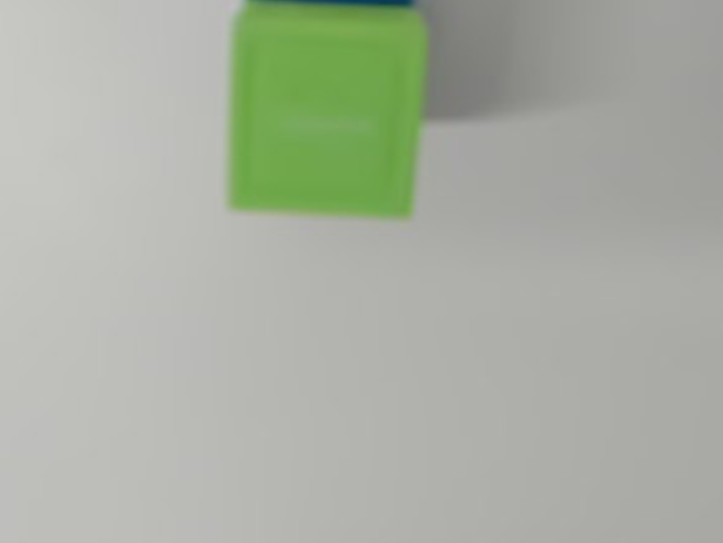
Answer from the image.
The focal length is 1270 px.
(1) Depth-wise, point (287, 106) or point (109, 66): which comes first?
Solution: point (287, 106)
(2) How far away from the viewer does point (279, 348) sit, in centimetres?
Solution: about 48.8 cm
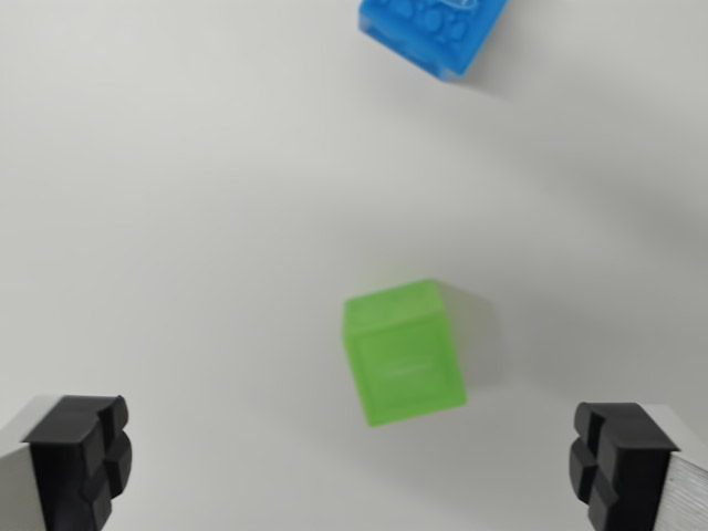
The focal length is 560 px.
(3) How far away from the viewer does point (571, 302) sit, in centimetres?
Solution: about 32.7 cm
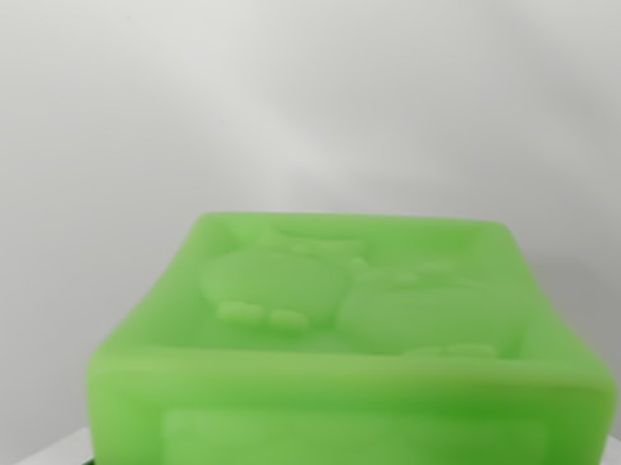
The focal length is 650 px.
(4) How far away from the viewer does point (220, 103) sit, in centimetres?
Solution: about 16.6 cm
